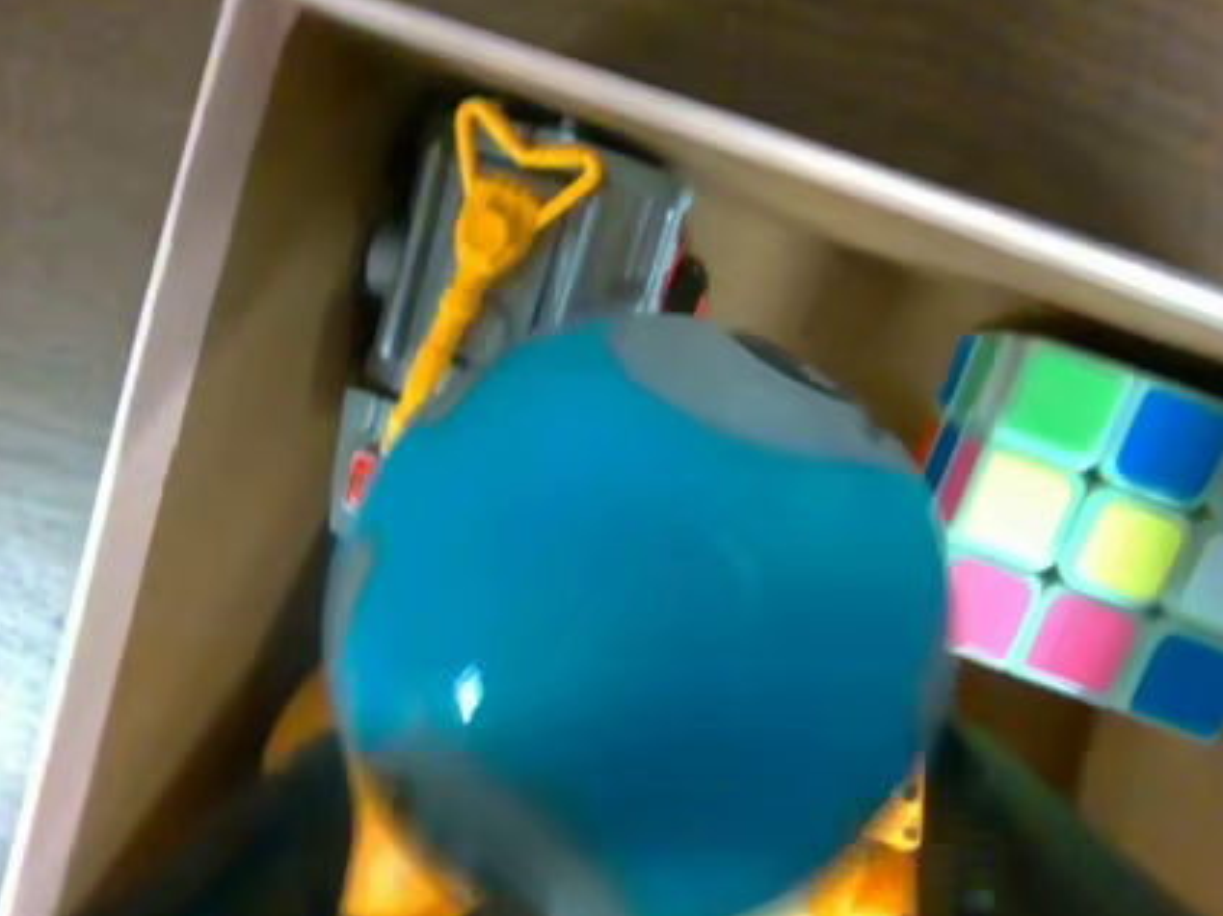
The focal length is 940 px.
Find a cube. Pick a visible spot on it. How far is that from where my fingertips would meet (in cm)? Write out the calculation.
Where the fingertips would meet: at (614, 780), depth ≈ 9.5 cm
Cube: at (1134, 498), depth ≈ 15.7 cm
Forward = object depth - fingertip depth = 15.7 - 9.5 = 6.2 cm
Right of the fingertips ≈ 8.8 cm
Down from the fingertips ≈ -2.4 cm
Straight-line distance = sqrt(forward^2 + right^2 + down^2) = sqrt(6.2^2 + 8.8^2 + (-2.4)^2) = 11.0 cm
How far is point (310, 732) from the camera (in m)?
0.195
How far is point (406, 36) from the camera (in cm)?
12.7
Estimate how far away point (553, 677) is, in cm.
8.2
